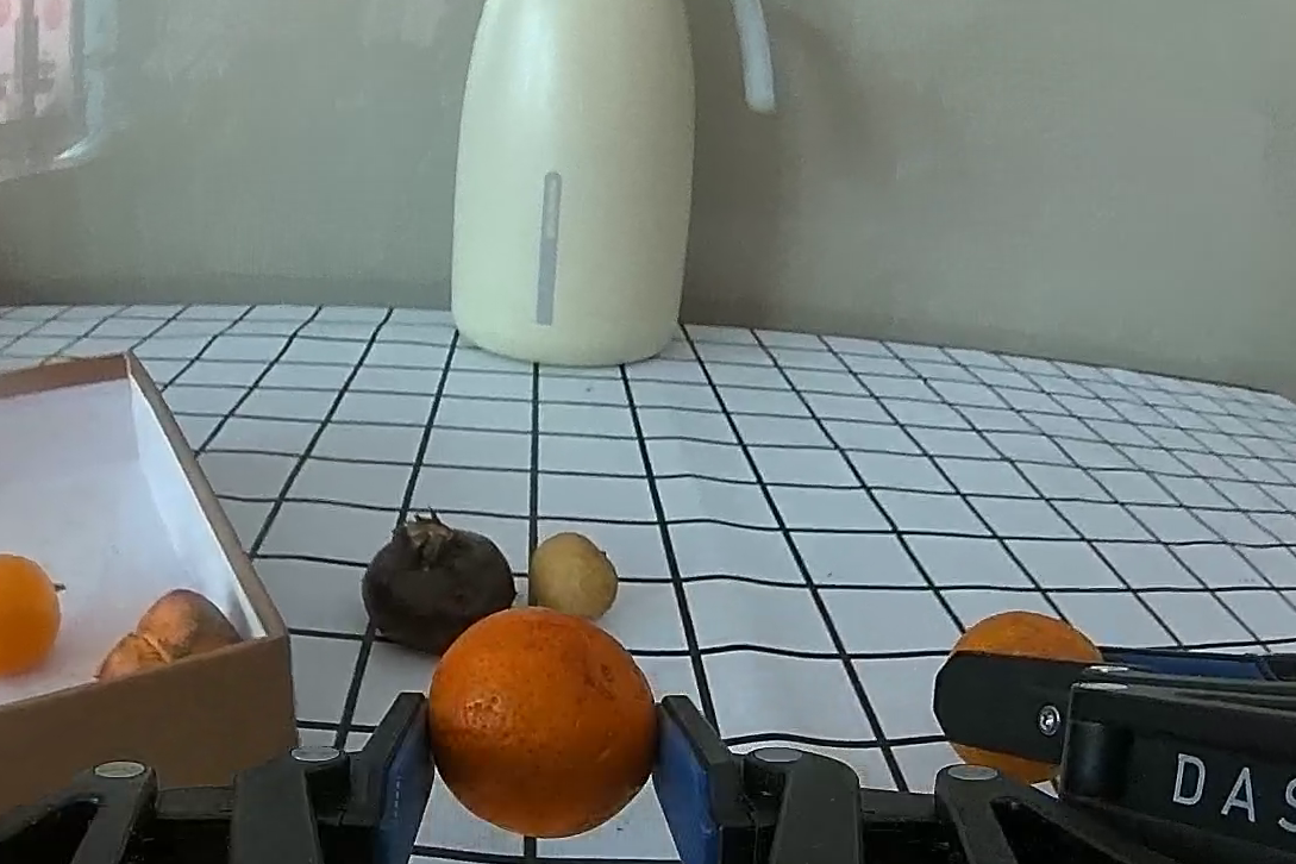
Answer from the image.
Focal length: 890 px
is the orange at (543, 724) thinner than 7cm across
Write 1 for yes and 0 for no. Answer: 1
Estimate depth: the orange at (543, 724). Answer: approximately 12.7cm
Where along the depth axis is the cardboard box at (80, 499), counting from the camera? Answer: approximately 30.4cm
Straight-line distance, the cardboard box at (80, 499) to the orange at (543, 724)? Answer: approximately 25.2cm
